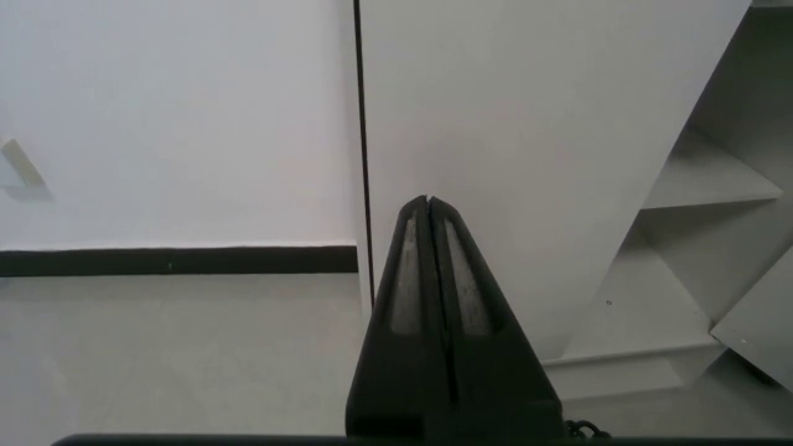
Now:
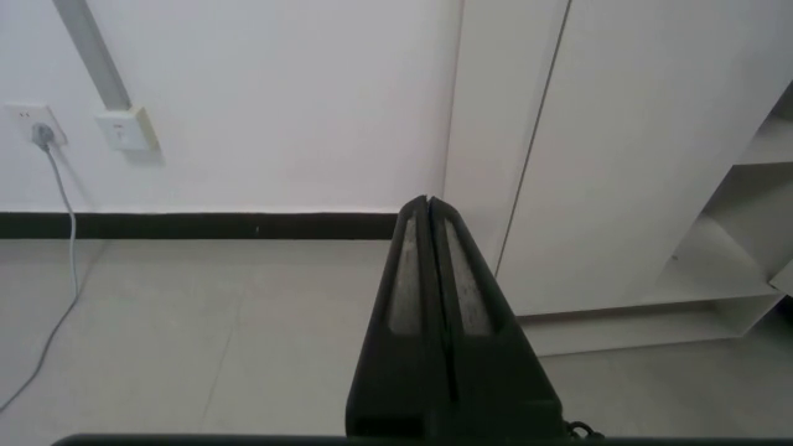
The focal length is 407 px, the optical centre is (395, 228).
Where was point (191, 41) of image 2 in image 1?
[50, 70]
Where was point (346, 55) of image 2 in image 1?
[224, 81]
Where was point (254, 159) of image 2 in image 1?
[148, 193]
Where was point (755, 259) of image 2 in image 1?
[700, 303]
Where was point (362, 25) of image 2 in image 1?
[235, 48]
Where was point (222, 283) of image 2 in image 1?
[122, 326]
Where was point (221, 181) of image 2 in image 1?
[118, 216]
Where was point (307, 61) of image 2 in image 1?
[183, 89]
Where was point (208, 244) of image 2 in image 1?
[115, 282]
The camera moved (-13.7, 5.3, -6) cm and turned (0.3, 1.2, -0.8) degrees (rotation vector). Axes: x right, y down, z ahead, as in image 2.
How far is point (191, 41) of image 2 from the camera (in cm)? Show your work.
In image 1: (50, 70)
Lens distortion: small
With the camera's turn undone = (50, 70) rotated by (-0.3, -1.2, 0.8) degrees = (38, 65)
Shift in x = 38 − 191 = -153 px
Pixels from centre = 38 − 395 = -357 px
Depth = (focal length × move right − pixels from centre × move ahead) / shift = (407 × (-13.7) − (-357) × (-6)) / (-153) = (-5575.9 − 2142) / (-153) = -7717.9 / (-153) = 50.4 cm
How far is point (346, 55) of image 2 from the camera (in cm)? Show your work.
In image 1: (224, 81)
Lens distortion: small
With the camera's turn undone = (224, 81) rotated by (-0.3, -1.2, 0.8) degrees = (216, 80)
Shift in x = 216 − 346 = -130 px
Pixels from centre = 216 − 395 = -179 px
Depth = (focal length × move right − pixels from centre × move ahead) / shift = (407 × (-13.7) − (-179) × (-6)) / (-130) = (-5575.9 − 1074) / (-130) = -6649.9 / (-130) = 51.2 cm
